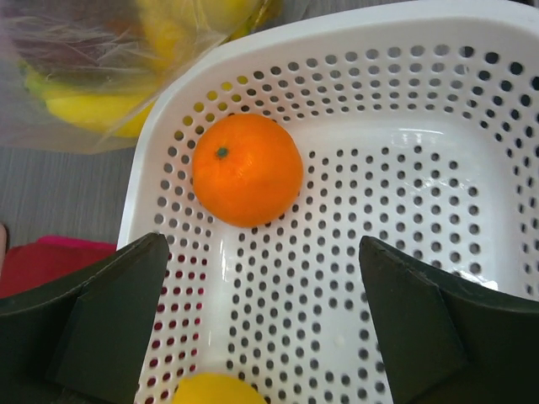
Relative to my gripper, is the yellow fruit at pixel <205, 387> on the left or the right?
Left.
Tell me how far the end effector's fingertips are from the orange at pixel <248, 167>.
6.1cm.
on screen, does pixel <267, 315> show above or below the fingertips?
Below.
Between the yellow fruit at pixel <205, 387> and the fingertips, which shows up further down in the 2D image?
The yellow fruit at pixel <205, 387>.
